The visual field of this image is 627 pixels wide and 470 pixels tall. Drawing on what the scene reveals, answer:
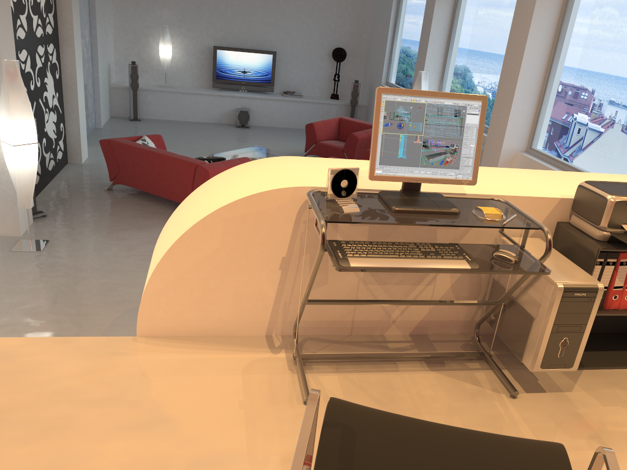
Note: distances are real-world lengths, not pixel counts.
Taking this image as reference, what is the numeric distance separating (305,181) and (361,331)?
0.80 m

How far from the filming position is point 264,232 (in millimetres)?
2342

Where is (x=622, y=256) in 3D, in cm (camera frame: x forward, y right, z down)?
(236, 134, 9)

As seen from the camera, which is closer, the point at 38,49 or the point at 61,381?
the point at 61,381

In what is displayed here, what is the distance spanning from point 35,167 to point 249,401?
4.03 meters

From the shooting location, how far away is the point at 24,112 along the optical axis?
4.88m

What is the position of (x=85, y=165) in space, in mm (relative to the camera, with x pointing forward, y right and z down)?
(8076, -3392, -1034)

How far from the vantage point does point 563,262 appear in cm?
228

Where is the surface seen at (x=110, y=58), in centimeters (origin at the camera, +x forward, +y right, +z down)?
(1116, -417, -363)

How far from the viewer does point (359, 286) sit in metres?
2.52

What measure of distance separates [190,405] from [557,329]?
4.80ft

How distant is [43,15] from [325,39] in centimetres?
670

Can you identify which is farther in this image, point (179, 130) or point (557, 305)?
point (179, 130)

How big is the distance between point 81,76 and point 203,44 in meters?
4.38

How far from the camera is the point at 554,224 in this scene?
257 centimetres

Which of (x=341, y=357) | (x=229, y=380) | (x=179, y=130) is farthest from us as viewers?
(x=179, y=130)

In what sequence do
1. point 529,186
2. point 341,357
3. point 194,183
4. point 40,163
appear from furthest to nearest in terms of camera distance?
point 40,163
point 194,183
point 529,186
point 341,357

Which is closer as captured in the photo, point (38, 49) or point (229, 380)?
point (229, 380)

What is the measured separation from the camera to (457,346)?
2619 mm

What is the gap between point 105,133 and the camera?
394 inches

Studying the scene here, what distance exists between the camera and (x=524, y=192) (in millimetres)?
2538

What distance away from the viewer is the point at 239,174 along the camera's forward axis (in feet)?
8.46

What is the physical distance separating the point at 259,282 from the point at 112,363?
2.28ft
